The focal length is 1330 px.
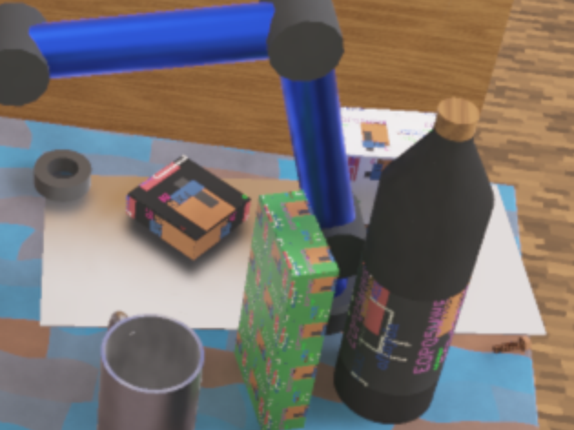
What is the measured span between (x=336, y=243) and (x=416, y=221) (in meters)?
0.152

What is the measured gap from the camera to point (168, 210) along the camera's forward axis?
127.4cm

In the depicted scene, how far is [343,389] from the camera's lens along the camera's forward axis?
1166 millimetres

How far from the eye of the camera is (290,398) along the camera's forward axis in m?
1.112

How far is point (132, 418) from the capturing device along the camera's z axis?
1035mm

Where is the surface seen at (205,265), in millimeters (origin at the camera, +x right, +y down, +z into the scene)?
(-78, 48, 1268)

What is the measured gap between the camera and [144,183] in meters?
1.297

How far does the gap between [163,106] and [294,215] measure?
0.723 m

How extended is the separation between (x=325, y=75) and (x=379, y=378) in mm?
268

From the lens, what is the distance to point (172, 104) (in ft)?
5.699

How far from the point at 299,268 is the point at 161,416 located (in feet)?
0.520

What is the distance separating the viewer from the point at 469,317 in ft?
4.149

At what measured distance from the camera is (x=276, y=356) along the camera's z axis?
1.070 meters

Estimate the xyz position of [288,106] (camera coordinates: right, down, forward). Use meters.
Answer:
(0.001, -0.086, 1.060)
